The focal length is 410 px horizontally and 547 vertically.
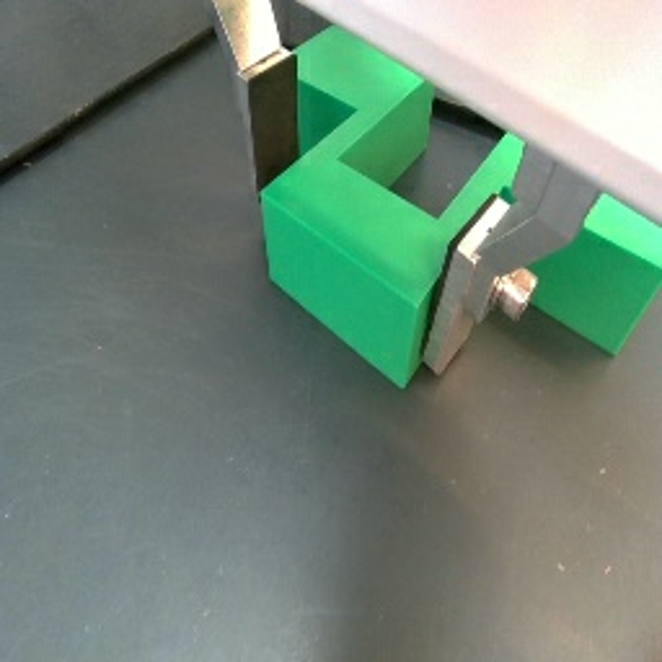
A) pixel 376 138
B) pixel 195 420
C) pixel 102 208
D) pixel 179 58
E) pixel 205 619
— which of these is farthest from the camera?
pixel 179 58

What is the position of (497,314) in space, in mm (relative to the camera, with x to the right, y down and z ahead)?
(63, -5, 147)

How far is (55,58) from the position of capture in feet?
0.667

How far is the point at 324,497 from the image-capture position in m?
0.114

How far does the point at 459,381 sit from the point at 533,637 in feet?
0.186

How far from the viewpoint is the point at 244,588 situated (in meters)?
0.103

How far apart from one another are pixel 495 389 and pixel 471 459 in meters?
0.022

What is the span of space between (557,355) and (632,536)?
1.83 inches

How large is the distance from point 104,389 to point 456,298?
11.4 centimetres

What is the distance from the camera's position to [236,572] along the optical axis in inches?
4.11

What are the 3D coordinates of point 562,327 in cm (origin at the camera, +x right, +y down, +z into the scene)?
(8.6, -0.2, 14.5)

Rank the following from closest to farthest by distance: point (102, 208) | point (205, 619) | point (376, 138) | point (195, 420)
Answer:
point (205, 619) < point (195, 420) < point (376, 138) < point (102, 208)

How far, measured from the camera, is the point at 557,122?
0.061m

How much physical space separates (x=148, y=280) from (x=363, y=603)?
0.117 metres

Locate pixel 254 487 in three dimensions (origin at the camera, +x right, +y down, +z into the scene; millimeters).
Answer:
(-20, 33, 116)

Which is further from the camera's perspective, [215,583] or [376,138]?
[376,138]

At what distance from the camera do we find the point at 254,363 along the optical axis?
137mm

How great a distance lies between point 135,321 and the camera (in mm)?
147

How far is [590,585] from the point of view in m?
0.101

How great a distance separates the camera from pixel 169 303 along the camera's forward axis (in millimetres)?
151

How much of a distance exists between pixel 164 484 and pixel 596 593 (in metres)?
0.117

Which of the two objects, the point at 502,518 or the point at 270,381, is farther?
the point at 270,381

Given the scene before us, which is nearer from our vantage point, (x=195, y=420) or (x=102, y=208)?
(x=195, y=420)
